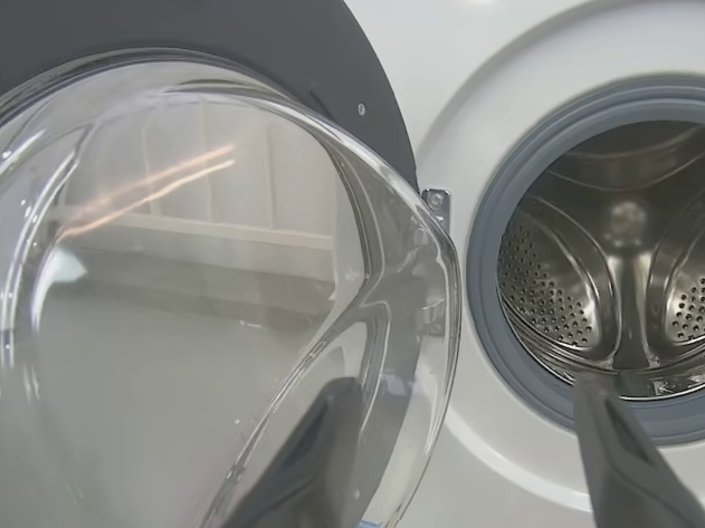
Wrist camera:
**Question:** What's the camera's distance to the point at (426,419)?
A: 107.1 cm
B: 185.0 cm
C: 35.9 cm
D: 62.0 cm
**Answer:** C

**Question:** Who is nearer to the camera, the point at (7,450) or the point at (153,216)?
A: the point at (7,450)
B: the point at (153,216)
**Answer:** A

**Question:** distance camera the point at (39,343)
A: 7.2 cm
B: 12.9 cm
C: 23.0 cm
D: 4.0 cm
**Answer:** C

